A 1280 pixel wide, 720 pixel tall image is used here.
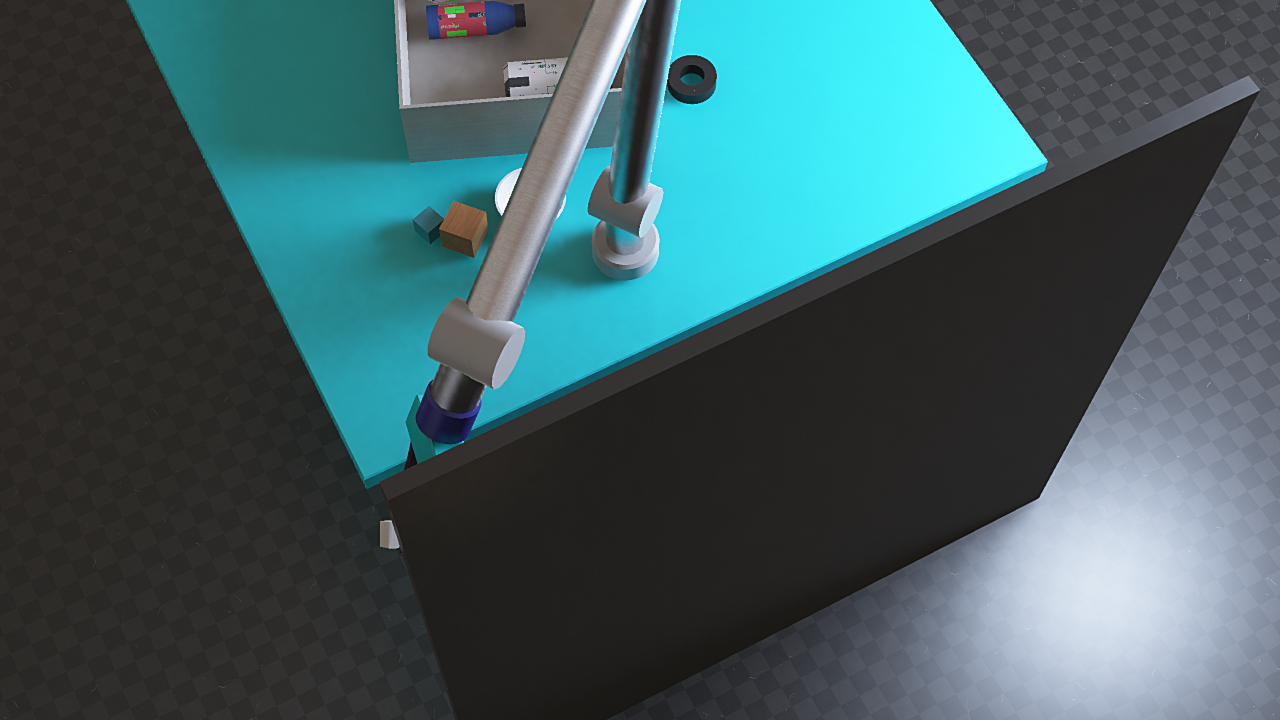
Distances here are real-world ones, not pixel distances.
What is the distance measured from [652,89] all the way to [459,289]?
1.306 feet

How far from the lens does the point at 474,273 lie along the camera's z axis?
7.228 feet

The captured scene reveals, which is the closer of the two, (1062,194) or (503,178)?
(1062,194)

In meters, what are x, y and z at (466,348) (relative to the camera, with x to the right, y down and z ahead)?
(-0.156, -0.010, 1.629)

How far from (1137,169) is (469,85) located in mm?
883

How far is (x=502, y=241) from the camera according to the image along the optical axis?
1.653 meters

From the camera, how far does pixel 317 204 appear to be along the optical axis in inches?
88.38

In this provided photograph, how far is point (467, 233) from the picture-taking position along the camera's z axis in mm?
2178

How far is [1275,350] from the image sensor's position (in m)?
2.920

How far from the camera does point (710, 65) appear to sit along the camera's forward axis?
2318mm

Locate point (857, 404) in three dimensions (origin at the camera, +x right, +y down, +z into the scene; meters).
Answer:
(0.243, 0.050, 2.023)

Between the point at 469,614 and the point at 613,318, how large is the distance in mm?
413

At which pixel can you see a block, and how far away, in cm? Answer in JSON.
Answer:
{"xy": [428, 224], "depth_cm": 220.1}

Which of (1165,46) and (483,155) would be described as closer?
(483,155)

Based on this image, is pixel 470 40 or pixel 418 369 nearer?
pixel 418 369

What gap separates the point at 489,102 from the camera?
7.125 ft

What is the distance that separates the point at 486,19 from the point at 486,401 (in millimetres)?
522

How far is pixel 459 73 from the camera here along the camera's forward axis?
2.329 m
